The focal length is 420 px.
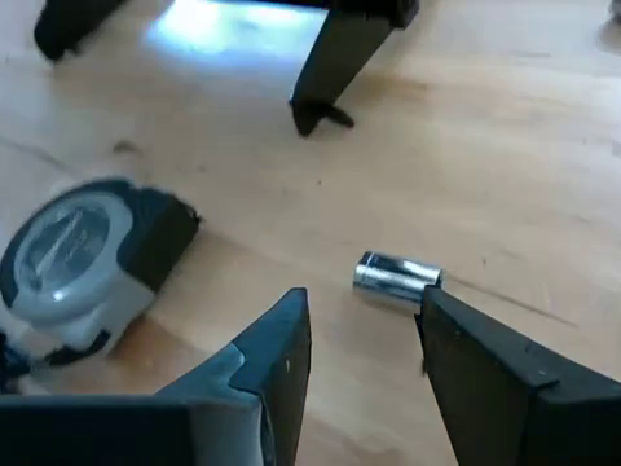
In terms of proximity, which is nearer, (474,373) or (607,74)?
(474,373)

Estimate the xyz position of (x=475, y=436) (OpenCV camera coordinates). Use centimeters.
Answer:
(3.0, 3.6, 7.3)

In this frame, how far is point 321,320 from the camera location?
0.493 ft

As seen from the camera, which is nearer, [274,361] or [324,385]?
[274,361]

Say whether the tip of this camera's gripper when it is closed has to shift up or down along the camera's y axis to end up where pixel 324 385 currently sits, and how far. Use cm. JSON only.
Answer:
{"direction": "down", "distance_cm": 3.1}

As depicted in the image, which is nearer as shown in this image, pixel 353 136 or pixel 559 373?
pixel 559 373

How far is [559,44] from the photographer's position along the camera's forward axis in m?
0.19

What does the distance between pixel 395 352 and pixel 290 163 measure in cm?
10.2

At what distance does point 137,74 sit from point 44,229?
0.16 meters

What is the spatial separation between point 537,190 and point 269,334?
0.406 ft

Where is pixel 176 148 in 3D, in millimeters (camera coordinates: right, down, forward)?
(-72, -46, 229)

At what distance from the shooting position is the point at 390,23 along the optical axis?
213 millimetres

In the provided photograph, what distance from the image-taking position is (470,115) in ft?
0.60

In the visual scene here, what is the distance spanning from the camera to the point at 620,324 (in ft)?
0.40

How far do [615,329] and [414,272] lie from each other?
61 mm

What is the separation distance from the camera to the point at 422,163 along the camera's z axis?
175mm

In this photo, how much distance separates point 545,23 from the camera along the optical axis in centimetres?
20.0

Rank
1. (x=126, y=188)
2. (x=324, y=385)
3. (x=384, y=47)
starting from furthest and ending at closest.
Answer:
(x=384, y=47)
(x=126, y=188)
(x=324, y=385)

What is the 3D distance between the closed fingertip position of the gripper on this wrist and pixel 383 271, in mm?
31

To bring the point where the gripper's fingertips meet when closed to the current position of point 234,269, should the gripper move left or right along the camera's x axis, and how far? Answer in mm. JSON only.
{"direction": "left", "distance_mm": 46}

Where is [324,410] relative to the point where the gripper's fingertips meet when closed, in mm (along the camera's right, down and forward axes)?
(-11, 38, 25)

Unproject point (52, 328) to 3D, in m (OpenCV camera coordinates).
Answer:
(-0.090, 0.033, 0.150)

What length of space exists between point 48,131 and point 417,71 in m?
0.23

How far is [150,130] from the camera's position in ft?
0.81

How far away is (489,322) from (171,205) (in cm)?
12.7

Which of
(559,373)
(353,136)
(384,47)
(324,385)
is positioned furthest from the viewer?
(384,47)

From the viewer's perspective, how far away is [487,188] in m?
0.16
